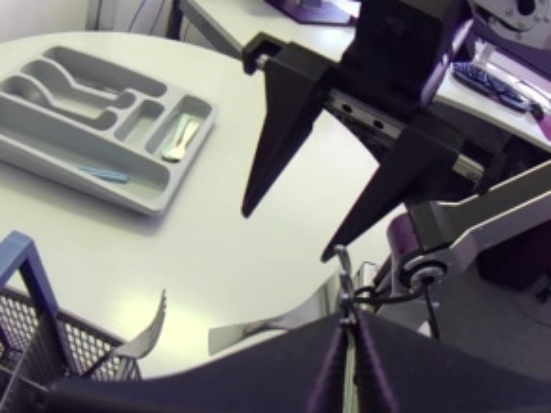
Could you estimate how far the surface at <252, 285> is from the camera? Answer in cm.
51.7
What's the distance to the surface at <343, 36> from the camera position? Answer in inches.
53.1
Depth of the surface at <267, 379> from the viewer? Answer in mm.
58
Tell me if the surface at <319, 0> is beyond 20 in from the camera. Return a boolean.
true
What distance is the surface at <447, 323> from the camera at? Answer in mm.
1504
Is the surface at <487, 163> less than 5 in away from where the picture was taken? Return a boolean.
false
